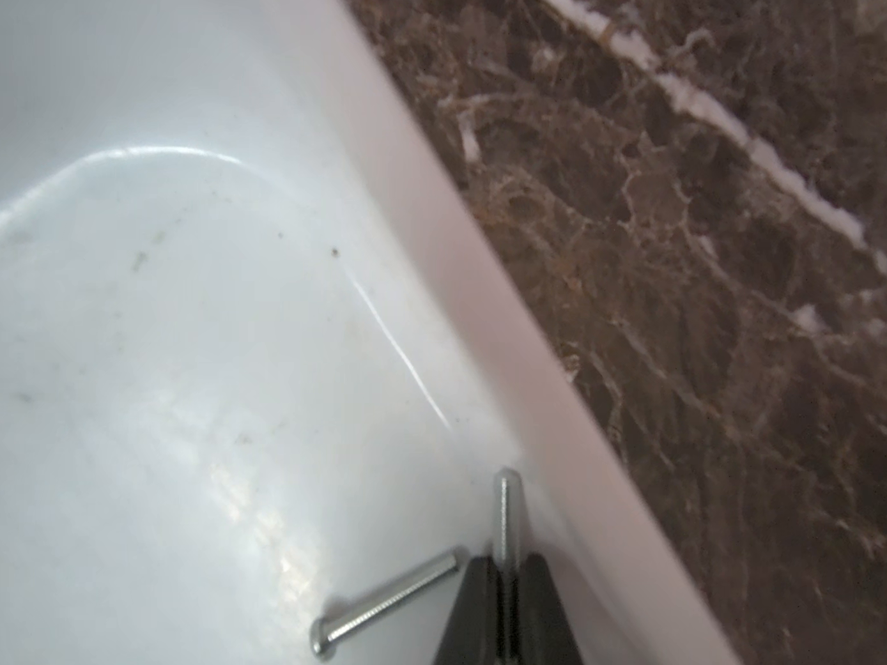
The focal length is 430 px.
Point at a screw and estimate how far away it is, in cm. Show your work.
Location: (328, 630)
Edge pixels: (311, 647), (451, 550)
Apparent size = sqrt((451 - 311)^2 + (647 - 550)^2) = 170 px
Actual size ≈ 3.5 cm
Distance = focal length * actual size / apparent size = 430 * 3.5 / 170 = 8.9 cm
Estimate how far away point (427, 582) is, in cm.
9.5
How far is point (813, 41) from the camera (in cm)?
11.0
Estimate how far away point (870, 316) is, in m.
0.11
